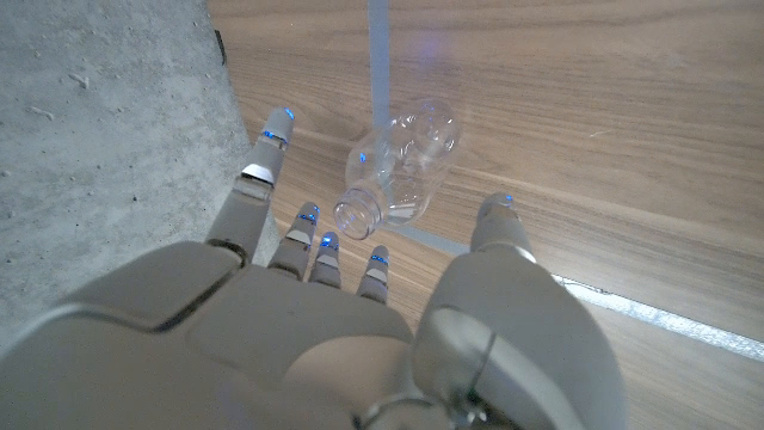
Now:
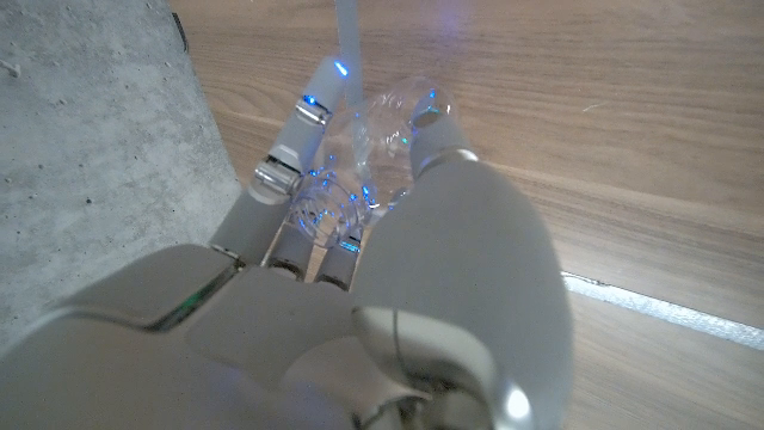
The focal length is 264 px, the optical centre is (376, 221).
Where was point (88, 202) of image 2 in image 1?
[134, 199]
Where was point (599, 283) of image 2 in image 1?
[603, 291]
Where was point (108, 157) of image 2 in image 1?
[153, 159]
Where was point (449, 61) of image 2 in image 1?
[470, 87]
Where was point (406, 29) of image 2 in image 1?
[433, 57]
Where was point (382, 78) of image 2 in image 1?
[408, 98]
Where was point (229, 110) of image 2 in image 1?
[260, 118]
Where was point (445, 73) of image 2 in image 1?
[467, 97]
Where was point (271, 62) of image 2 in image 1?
[304, 78]
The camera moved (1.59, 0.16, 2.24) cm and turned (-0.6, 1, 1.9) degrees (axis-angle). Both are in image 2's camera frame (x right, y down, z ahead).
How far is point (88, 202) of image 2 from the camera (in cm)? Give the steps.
Same point in image 1: (134, 199)
Lens distortion: small
Corrected for the turn = (134, 199) rotated by (0.6, -1, -1.9) degrees = (125, 204)
Shift in x = 125 - 88 = 37 px
Pixels from centre = 125 - 376 = -251 px
Depth = (focal length × move right - pixels from centre × move ahead) / shift = (264 × 1.59 - (-251) × 2.24) / 37 = (419.76 - (-562.24)) / 37 = 982 / 37 = 26.5 cm
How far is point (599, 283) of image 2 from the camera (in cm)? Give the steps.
Same point in image 1: (603, 291)
Lens distortion: small
Corrected for the turn = (603, 291) rotated by (0.6, -1, -1.9) degrees = (597, 280)
Shift in y = 280 - 283 = -3 px, too small to triangulate
Depth by eye ≈ 22.1 cm
